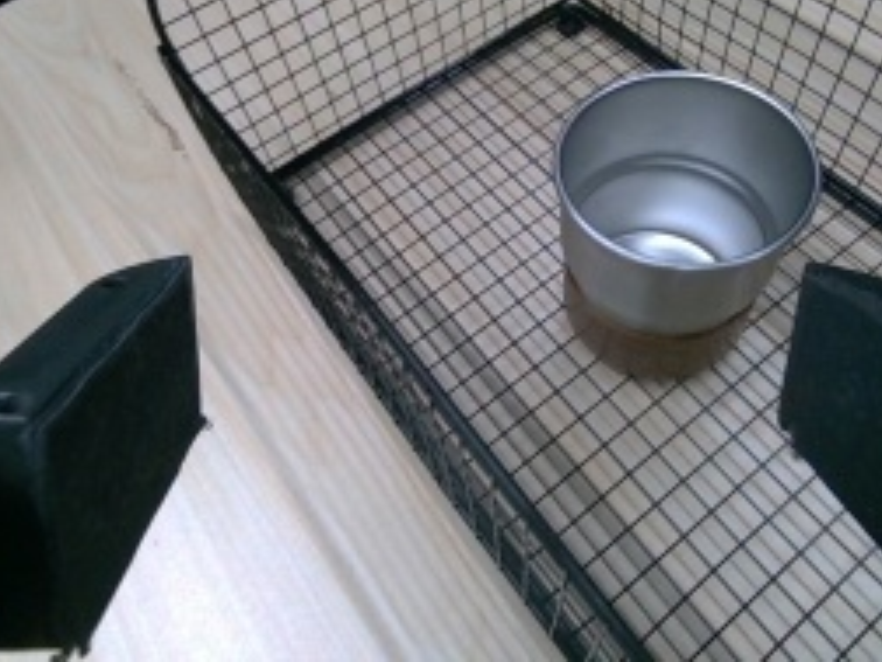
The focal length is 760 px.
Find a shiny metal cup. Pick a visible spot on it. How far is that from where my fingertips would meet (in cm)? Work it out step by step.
Where the fingertips would meet: at (474, 299), depth ≈ 11.2 cm
Shiny metal cup: at (687, 159), depth ≈ 27.4 cm
Forward = object depth − fingertip depth = 27.4 − 11.2 = 16.2 cm
Right of the fingertips ≈ 9.0 cm
Down from the fingertips ≈ -3.9 cm
Distance = √(forward² + right² + down²) = √(16.2² + 9.0² + (-3.9)²) = 18.9 cm
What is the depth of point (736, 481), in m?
0.262
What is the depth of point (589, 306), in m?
0.262
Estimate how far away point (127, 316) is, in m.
0.070
